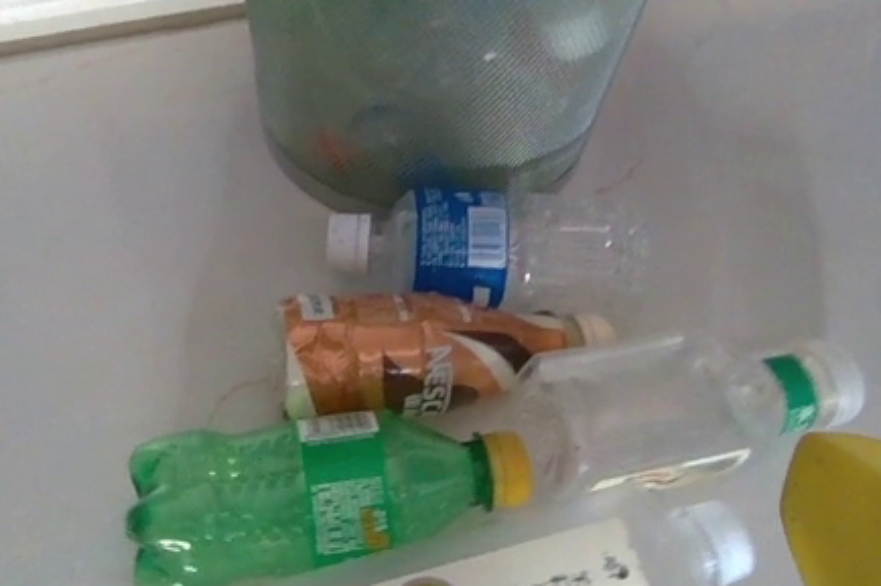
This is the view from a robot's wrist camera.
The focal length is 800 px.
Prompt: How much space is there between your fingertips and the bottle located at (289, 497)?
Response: 8.7 inches

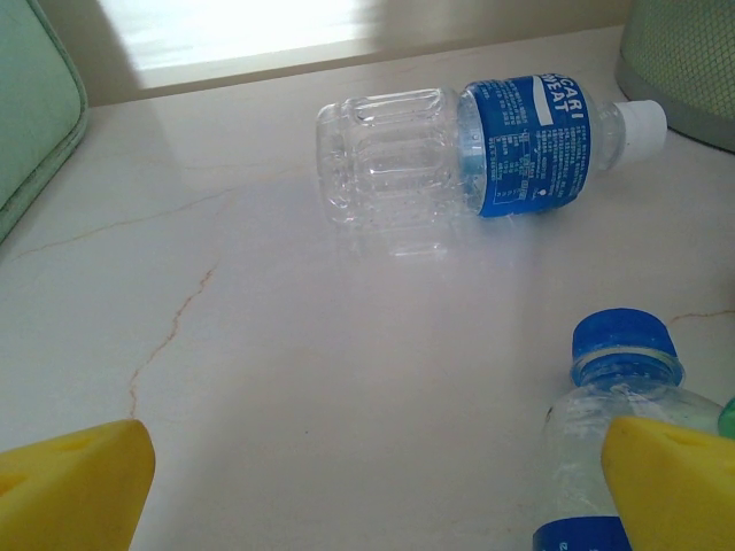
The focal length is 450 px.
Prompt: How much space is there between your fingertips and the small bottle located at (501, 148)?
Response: 5.6 inches

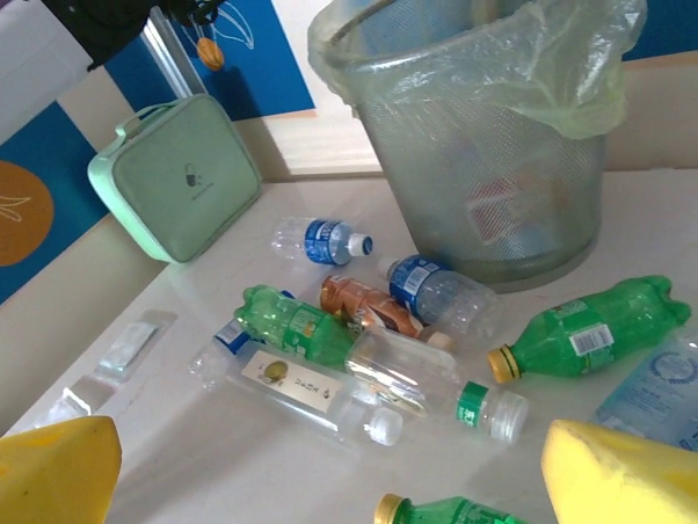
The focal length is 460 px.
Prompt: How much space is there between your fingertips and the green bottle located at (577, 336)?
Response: 13.7 inches

